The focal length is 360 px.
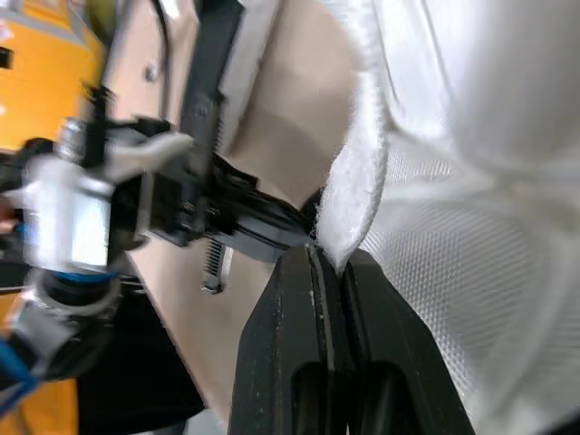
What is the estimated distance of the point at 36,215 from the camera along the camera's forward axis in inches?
5.53

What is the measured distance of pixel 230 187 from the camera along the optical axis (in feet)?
0.624

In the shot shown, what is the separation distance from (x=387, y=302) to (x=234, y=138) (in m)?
0.260

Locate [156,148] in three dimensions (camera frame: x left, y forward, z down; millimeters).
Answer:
(71, 185, -38)

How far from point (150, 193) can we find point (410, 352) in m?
0.152

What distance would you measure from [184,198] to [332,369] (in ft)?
0.456

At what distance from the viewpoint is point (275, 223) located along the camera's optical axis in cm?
16.7

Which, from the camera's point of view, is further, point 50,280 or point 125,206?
point 50,280

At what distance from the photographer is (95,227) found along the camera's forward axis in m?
0.140

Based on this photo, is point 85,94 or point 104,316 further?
point 104,316

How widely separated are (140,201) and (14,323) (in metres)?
0.205

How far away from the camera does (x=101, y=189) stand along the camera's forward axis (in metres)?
0.136

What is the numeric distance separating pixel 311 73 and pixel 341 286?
0.675ft

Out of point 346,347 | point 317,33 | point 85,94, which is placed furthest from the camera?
point 317,33

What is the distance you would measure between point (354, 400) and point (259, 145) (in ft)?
0.777

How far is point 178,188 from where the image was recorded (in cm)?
17.7

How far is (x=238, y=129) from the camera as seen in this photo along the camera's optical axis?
0.984 ft

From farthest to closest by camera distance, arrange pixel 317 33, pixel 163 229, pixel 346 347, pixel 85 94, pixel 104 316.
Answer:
pixel 104 316
pixel 317 33
pixel 163 229
pixel 85 94
pixel 346 347

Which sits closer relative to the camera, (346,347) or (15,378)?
(346,347)

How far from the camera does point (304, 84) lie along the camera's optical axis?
246 millimetres

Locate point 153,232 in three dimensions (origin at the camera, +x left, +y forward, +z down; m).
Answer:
(0.073, 0.187, 0.006)

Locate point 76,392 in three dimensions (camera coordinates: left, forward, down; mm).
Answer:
(400, 653, 318)

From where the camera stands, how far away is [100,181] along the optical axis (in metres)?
0.137
